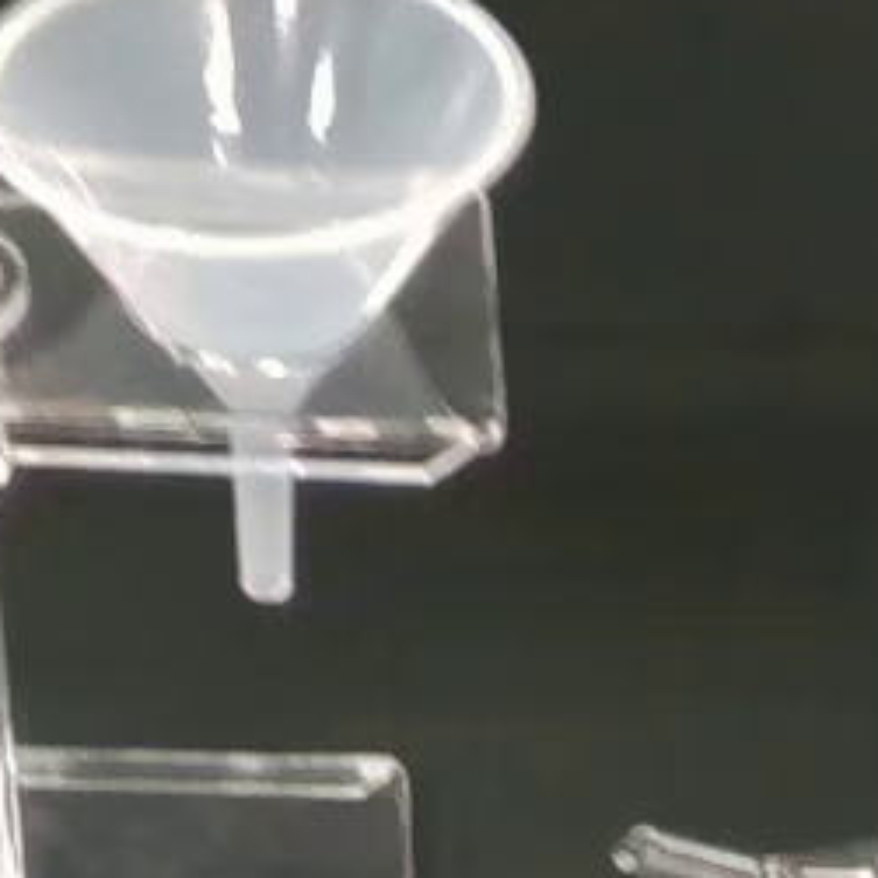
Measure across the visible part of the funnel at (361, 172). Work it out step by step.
Actual size ≈ 7.5 cm
Opposite edges: (129, 312), (528, 73)
Size in pixels = √((528 - 129)² + (312 - 73)²) = 465 px
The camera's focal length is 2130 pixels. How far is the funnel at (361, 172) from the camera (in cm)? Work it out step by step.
Distance = focal length × actual size / size in pixels = 2130 × 7.5 / 465 = 34.4 cm
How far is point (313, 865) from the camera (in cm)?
52.0
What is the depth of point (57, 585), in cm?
58.1
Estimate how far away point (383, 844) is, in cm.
52.7
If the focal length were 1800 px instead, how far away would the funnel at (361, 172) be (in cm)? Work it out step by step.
Distance = focal length × actual size / size in pixels = 1800 × 7.5 / 465 = 29.0 cm
